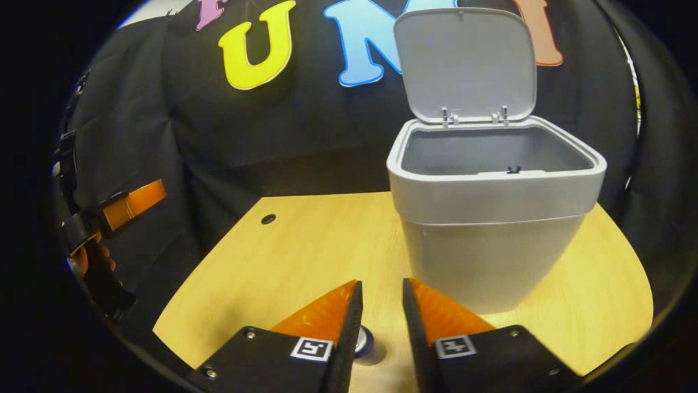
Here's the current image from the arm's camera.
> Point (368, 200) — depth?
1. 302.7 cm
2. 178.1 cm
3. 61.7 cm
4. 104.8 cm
3. 61.7 cm
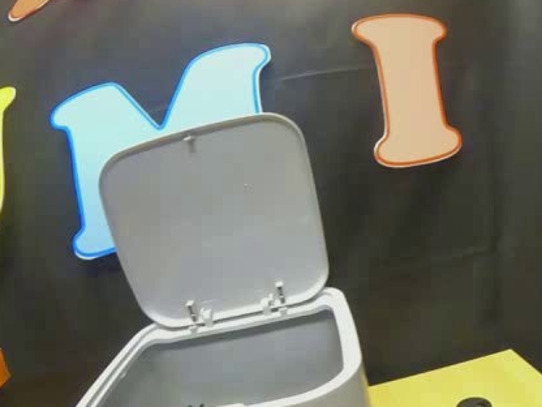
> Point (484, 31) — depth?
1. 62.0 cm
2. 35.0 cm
1. 62.0 cm
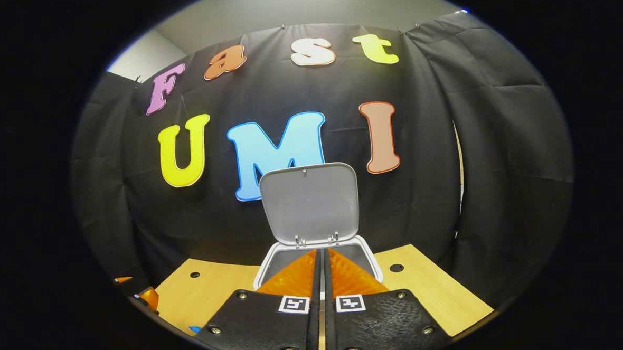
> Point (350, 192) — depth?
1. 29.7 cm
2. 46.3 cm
1. 29.7 cm
